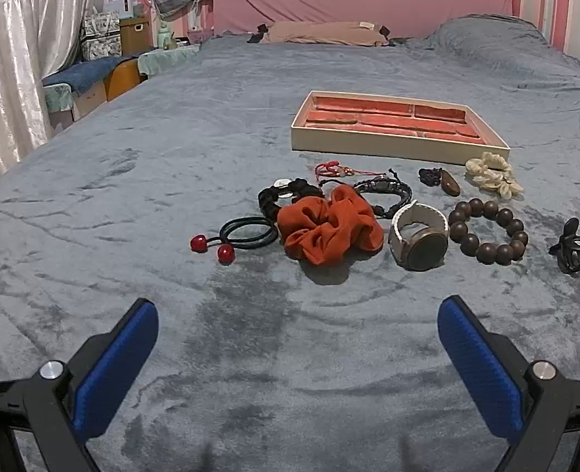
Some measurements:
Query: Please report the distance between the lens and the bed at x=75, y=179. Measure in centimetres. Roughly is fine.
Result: The depth is 42 centimetres.
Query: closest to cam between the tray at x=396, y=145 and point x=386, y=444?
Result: That would be point x=386, y=444.
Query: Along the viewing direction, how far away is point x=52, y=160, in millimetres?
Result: Point x=52, y=160 sits about 481 millimetres away.
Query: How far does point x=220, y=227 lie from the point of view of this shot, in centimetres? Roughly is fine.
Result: 34 centimetres, roughly.
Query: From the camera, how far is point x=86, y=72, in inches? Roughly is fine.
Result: That's 58 inches.
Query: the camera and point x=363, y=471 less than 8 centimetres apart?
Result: no
